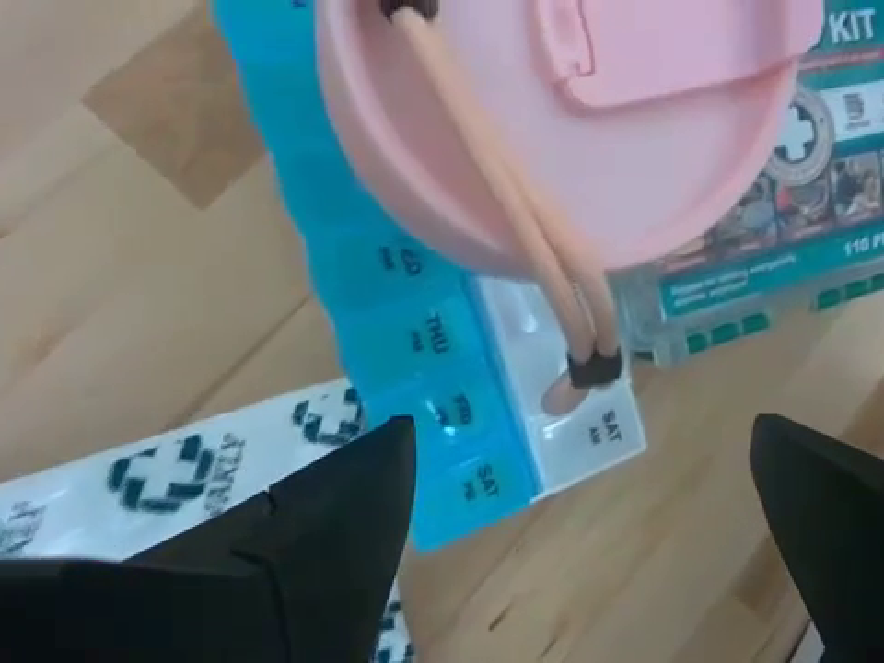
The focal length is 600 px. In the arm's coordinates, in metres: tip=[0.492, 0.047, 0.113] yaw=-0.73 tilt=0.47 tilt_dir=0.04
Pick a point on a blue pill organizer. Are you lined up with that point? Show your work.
Blue pill organizer: pixel (407, 350)
Going straight down, the gripper lands at: (465, 382)
Offset right in the image ~ -0.019 m
Offset up in the image ~ 0.010 m
Image right, in the arm's axes = (cos(yaw), sin(yaw)) = (cos(-0.73), sin(-0.73)) = (0.745, -0.667)
Image up, in the arm's axes = (-sin(yaw), cos(yaw)) = (0.667, 0.745)
Move = offset right * image right + offset up * image up = -0.019 * (0.745, -0.667) + 0.010 * (0.667, 0.745) = (-0.007, 0.020) m
Goal = tip + move = (0.492, 0.047) + (-0.007, 0.020) = (0.485, 0.067) m
Length of the move = sqrt((-0.007)**2 + 0.020**2) = 0.021 m
Lined up (within 0.02 m)? 0.021 >= 0.02, so no
